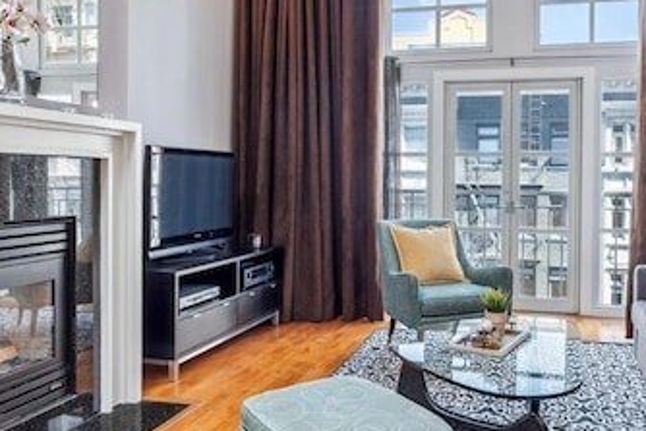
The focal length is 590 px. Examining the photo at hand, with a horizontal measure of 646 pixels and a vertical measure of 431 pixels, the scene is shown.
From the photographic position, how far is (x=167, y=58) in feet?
12.8

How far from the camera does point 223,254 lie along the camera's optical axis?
4.16 meters

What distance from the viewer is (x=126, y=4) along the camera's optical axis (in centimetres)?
341

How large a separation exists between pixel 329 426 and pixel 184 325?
1852mm

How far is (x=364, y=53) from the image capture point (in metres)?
4.49

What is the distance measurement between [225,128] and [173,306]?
1740mm

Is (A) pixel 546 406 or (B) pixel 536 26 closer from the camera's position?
(A) pixel 546 406

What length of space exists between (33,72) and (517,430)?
2600 mm

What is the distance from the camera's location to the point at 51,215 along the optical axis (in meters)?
2.88

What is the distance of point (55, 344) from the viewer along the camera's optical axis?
119 inches

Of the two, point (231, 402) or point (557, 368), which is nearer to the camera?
point (557, 368)

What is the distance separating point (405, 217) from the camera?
4.98 metres

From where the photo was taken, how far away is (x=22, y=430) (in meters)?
2.84

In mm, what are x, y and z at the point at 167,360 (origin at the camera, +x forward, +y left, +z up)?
(3502, 842, -796)

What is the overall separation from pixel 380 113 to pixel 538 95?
1296 millimetres

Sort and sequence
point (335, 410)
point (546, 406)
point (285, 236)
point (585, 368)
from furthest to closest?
point (285, 236), point (585, 368), point (546, 406), point (335, 410)

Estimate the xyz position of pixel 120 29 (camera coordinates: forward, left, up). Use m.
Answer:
(3.38, 1.10, 1.04)

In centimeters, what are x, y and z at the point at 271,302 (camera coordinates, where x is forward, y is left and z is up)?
(454, 36, -64)

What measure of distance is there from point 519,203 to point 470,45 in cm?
136

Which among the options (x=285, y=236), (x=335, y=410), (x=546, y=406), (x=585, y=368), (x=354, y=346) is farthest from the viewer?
(x=285, y=236)

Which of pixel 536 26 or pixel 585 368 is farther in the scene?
pixel 536 26

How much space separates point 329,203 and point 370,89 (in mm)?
934

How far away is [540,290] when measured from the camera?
15.3ft
